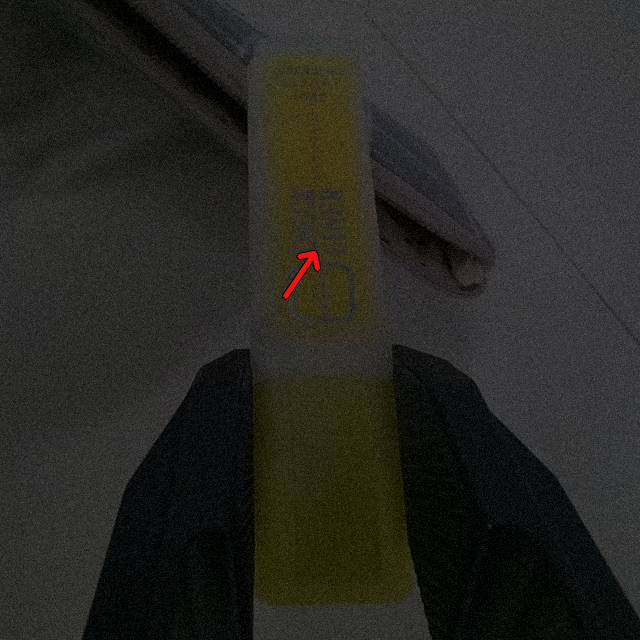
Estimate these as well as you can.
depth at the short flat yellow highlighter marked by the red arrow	10 centimetres
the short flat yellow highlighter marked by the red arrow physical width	2 centimetres
